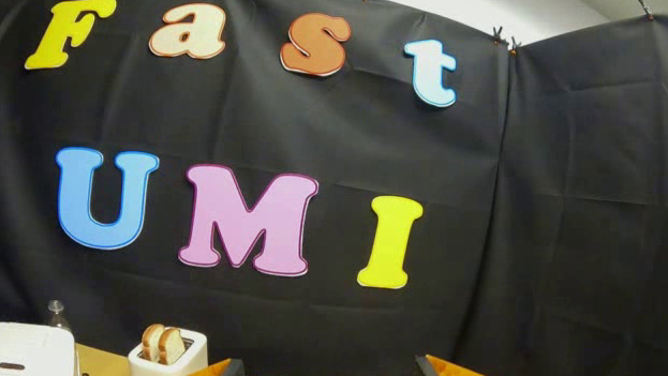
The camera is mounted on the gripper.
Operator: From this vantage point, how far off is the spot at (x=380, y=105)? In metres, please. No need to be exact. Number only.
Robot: 1.07
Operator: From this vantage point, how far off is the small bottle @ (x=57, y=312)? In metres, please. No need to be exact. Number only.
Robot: 0.54
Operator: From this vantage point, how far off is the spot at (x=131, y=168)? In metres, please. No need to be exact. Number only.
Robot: 0.86
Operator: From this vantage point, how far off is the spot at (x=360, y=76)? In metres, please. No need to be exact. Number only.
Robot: 1.07
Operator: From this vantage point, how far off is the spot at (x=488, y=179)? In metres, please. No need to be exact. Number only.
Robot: 1.12
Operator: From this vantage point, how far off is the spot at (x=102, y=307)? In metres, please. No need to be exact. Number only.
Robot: 0.81
